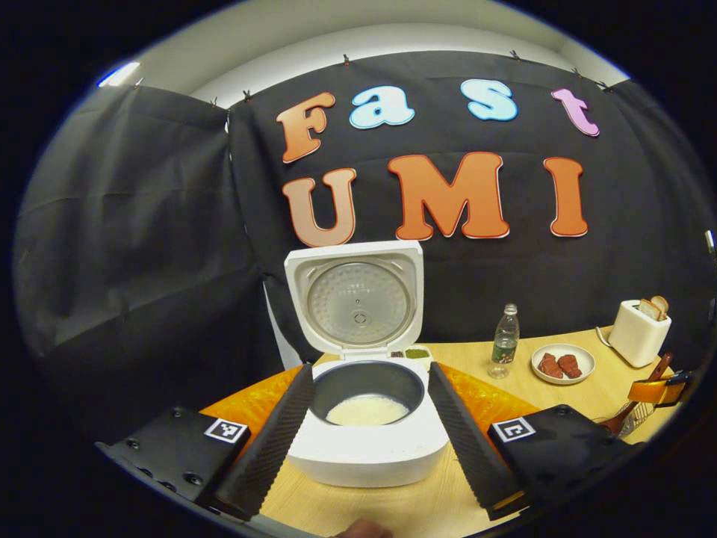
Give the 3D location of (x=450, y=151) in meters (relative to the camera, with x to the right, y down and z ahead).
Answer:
(0.283, -0.419, 0.622)

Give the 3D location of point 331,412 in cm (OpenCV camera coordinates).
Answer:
(-5.8, 33.2, 40.7)

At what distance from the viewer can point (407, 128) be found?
2.169 ft

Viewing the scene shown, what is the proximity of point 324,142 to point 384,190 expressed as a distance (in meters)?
0.344

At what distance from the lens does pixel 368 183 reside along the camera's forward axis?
767mm

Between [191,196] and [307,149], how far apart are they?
0.516 metres

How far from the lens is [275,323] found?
1.144 meters

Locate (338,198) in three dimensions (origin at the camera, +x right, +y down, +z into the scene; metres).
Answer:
(-0.073, -0.290, 0.830)

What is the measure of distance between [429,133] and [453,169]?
0.164 m

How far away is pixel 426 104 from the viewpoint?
1.999ft

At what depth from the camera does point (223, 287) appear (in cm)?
84.7

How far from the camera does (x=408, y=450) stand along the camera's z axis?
202mm

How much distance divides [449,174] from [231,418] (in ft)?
2.537

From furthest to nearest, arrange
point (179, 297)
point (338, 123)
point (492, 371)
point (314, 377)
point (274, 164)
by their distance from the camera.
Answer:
point (274, 164) → point (338, 123) → point (179, 297) → point (492, 371) → point (314, 377)

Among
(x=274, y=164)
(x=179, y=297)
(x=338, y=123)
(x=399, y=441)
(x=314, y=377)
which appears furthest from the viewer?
(x=274, y=164)

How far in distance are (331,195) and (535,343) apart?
3.041 ft

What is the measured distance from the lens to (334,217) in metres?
0.860

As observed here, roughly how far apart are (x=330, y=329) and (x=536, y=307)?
634 mm

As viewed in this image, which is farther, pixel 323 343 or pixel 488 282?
pixel 488 282

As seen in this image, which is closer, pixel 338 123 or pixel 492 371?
pixel 492 371

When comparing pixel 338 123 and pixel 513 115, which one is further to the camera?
pixel 338 123

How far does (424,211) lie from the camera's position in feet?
2.313

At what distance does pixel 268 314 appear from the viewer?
110.7cm
